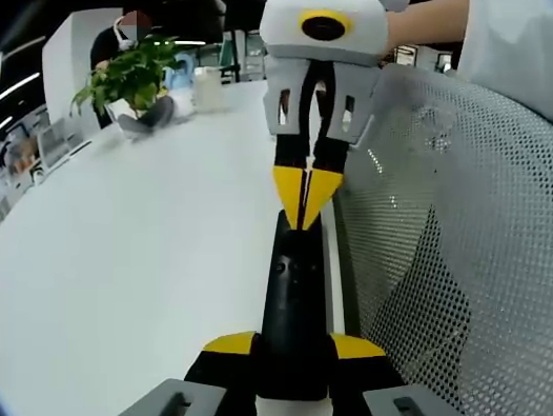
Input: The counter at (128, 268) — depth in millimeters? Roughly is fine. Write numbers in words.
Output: One hundred seventy millimetres
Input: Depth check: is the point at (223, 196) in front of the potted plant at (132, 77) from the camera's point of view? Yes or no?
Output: Yes
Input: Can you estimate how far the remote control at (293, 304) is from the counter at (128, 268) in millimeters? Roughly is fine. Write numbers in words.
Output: One hundred fifty-seven millimetres
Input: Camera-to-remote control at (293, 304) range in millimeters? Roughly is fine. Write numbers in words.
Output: One hundred twenty-four millimetres
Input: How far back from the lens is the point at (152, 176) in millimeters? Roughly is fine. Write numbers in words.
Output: Three hundred eight millimetres
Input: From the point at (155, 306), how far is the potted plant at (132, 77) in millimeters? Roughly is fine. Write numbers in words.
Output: Six hundred seventeen millimetres
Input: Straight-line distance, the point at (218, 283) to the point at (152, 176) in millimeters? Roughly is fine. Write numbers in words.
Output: Two hundred thirty-eight millimetres
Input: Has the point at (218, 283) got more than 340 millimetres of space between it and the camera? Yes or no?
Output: No
